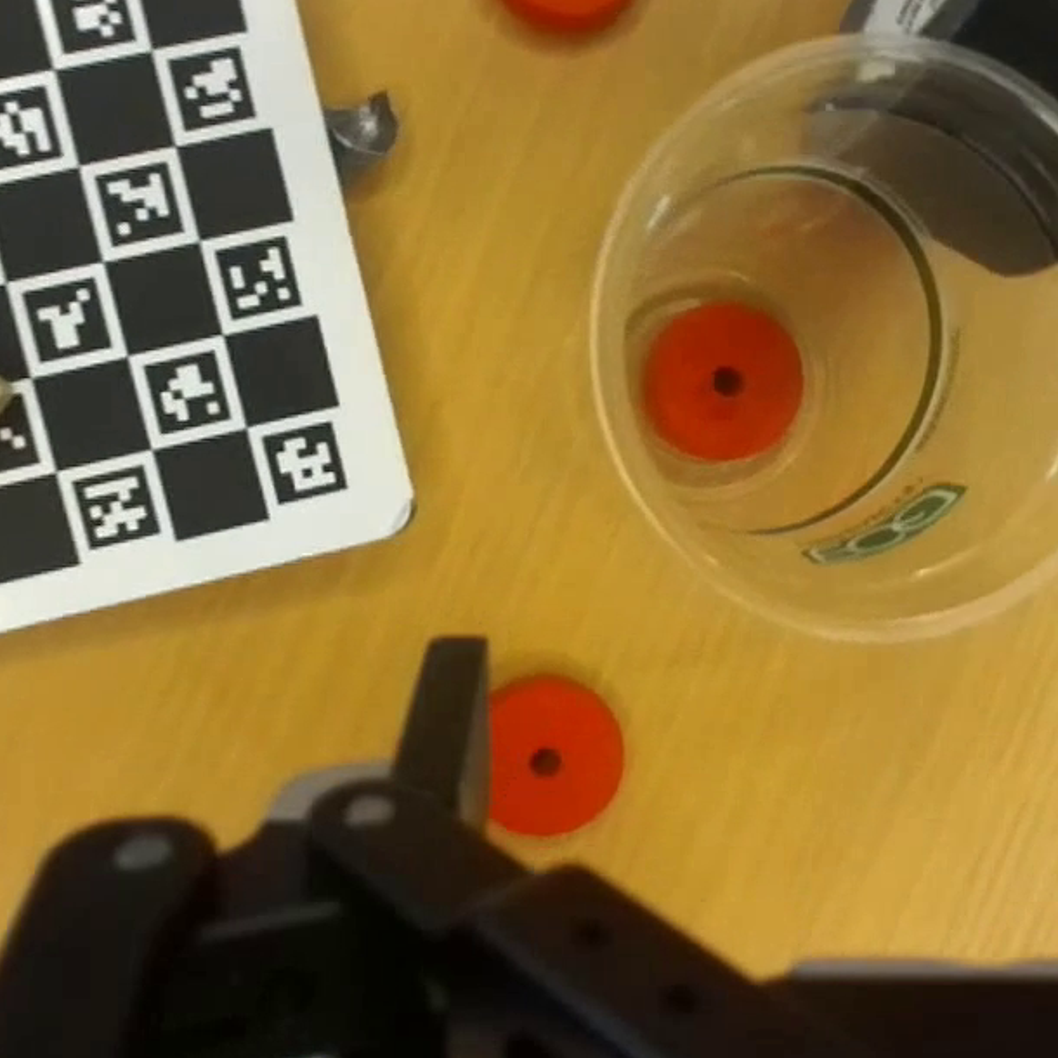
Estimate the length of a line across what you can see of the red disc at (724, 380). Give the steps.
Physical size ≈ 3.7 cm
Opposite edges: (724, 302), (724, 460)
Size in pixels = 460 − 302 = 158 px
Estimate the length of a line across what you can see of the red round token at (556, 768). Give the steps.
Physical size ≈ 3.6 cm
Opposite edges: (556, 677), (556, 835)
Size in pixels = 835 − 677 = 158 px
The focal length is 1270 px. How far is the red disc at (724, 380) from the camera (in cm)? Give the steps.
Depth = focal length × physical size / size in pixels = 1270 × 3.7 / 158 = 29.7 cm
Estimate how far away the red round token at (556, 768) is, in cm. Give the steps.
Depth = focal length × physical size / size in pixels = 1270 × 3.6 / 158 = 28.9 cm
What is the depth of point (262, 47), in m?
0.265
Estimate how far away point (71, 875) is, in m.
0.103
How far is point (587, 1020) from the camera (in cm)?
8.2
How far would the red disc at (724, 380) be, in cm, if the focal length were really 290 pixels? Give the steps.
Depth = focal length × physical size / size in pixels = 290 × 3.7 / 158 = 6.8 cm
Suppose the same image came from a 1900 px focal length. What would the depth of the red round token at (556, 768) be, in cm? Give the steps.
Depth = focal length × physical size / size in pixels = 1900 × 3.6 / 158 = 43.3 cm
